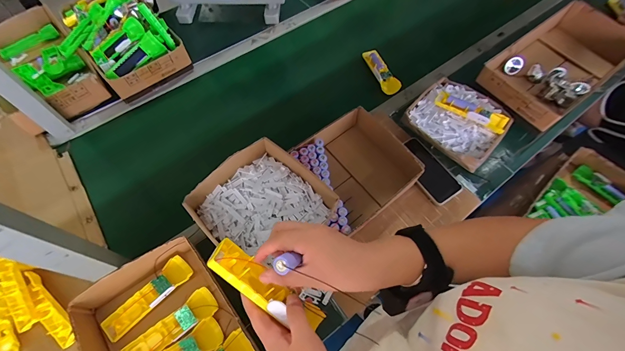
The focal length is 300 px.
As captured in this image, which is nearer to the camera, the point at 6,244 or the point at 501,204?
the point at 6,244

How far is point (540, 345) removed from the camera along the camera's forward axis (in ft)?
0.631

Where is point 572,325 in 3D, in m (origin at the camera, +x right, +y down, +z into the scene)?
(0.161, 0.093, 0.187)

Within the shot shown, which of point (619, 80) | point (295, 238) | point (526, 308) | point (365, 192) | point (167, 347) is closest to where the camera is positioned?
point (526, 308)

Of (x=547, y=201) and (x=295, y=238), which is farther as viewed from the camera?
(x=547, y=201)

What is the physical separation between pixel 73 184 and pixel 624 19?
1515 mm

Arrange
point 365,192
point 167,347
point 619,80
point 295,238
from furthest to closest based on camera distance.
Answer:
point 619,80 → point 365,192 → point 167,347 → point 295,238

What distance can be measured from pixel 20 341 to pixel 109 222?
413 mm

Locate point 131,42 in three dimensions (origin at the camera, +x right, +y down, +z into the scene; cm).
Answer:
(-45.5, -33.5, 75.9)

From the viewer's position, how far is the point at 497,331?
0.712 feet

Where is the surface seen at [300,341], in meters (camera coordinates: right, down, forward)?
(-0.012, 0.167, 0.304)

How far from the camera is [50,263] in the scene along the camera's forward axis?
0.414 metres

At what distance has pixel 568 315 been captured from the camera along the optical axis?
7.57 inches

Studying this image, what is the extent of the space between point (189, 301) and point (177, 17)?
855 mm

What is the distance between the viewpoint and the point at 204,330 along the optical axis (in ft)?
1.743

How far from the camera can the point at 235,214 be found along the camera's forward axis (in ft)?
1.784

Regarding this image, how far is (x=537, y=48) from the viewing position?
89.3 cm

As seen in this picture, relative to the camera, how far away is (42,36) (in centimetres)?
93.0

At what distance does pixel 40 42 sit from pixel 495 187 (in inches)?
52.58

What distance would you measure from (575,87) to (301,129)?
93.0cm

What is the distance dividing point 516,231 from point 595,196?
30.94 inches

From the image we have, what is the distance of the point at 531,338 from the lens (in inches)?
7.82

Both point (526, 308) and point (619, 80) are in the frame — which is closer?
point (526, 308)
